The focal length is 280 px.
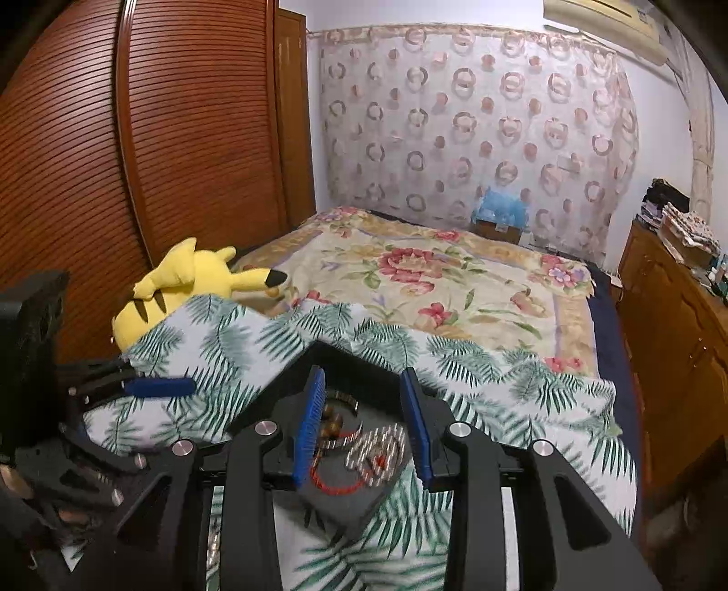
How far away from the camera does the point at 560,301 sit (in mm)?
849

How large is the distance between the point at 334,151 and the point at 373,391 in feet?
7.224

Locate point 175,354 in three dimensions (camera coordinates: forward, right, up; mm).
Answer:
(326, -263, -67)

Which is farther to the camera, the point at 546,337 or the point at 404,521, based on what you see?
the point at 546,337

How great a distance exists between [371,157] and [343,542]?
7.129ft

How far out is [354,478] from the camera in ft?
0.676

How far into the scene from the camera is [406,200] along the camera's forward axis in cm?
198.0

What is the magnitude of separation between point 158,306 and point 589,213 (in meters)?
2.231

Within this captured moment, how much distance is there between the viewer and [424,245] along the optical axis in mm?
1184

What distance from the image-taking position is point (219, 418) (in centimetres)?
25.4

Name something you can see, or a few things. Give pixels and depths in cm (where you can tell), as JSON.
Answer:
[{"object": "silver bracelet", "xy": [378, 450]}, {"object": "wooden wardrobe", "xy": [91, 159]}, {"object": "red cord", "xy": [332, 490]}, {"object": "yellow plush toy", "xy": [182, 282], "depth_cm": 60.7}]

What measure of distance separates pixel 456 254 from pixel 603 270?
51.49 inches

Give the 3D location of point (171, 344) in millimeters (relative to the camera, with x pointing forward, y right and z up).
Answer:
(342, -282, -56)

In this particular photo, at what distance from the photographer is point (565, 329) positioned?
731 millimetres

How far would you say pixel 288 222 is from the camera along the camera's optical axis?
1375 mm

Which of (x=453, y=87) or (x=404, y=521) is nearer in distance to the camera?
(x=404, y=521)

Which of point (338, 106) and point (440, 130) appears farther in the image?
point (338, 106)

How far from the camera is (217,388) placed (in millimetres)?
286
